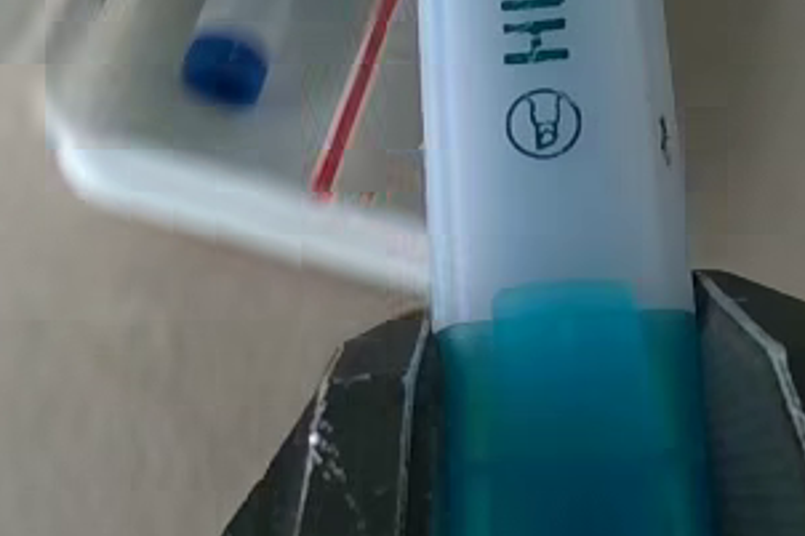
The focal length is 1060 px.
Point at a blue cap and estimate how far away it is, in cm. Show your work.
Position in the image: (225, 65)
Opposite edges: (185, 57), (265, 78)
Span in pixels = sqrt((265 - 185)^2 + (78 - 57)^2) = 83 px
Real span: about 1.4 cm
Distance = focal length * real span / span in pixels = 1060 * 1.4 / 83 = 17.9 cm
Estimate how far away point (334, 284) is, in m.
0.17
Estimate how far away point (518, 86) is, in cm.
10.0
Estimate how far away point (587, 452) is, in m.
0.09
